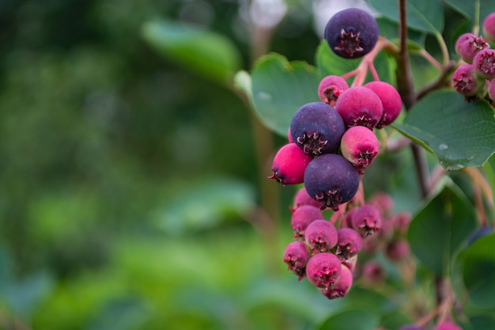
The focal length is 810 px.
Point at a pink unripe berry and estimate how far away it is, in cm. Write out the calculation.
Location: (360, 107)
Edges: (338, 99), (382, 115)
Apparent size = √((382 - 338)² + (115 - 99)²) = 47 px
Real size ≈ 1.0 cm
Distance = focal length × real size / apparent size = 810 × 1.0 / 47 = 17.2 cm
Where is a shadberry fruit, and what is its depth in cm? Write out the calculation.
Location: (330, 180)
Edges: (311, 161), (350, 199)
Apparent size = √((350 - 311)² + (199 - 161)²) = 54 px
Real size ≈ 1.1 cm
Distance = focal length × real size / apparent size = 810 × 1.1 / 54 = 16.5 cm
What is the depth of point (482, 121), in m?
0.189
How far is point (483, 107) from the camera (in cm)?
19.1
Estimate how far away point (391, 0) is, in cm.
21.8
